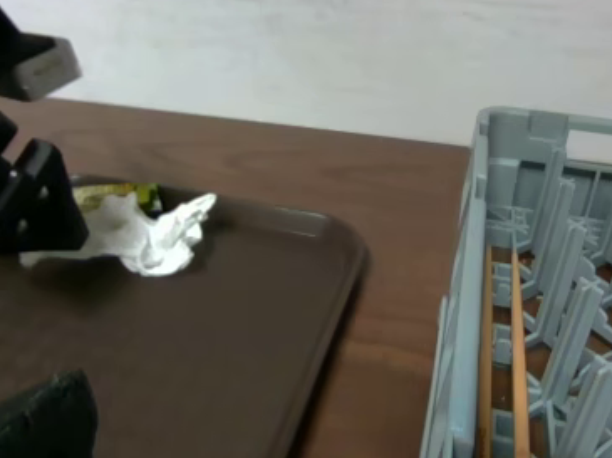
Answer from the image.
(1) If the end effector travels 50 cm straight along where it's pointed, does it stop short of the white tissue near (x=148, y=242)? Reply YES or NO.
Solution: NO.
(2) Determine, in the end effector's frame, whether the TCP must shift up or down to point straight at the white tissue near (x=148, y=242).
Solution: Down.
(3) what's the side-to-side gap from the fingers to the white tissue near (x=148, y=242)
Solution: Left: 5.7 in.
